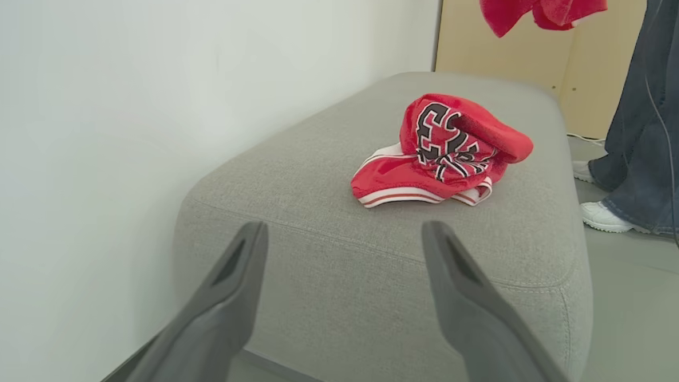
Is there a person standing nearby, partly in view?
Yes, on the right.
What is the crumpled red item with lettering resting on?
It is resting on a grey upholstered bench or ottoman.
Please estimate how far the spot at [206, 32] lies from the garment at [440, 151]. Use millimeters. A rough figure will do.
429
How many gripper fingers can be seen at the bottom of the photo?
Two gripper fingers.
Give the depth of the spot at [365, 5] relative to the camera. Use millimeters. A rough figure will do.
1078
